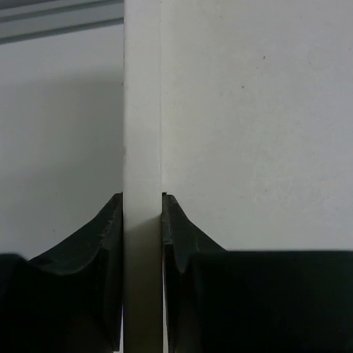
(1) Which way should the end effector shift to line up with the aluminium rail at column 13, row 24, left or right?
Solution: Left.
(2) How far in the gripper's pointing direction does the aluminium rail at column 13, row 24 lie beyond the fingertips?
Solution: Around 12.6 inches.
